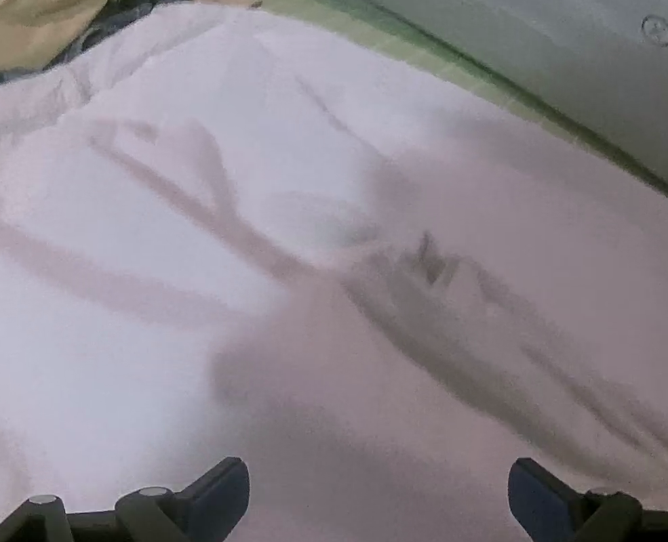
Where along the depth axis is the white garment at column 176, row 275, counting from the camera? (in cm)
23.8 cm
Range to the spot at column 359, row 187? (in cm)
31.0 cm
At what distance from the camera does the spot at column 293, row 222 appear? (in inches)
11.0 in
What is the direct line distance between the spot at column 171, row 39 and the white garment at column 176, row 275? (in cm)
25.3 cm
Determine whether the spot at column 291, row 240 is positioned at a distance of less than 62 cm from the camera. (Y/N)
Y
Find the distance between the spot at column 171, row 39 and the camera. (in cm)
37.9 cm
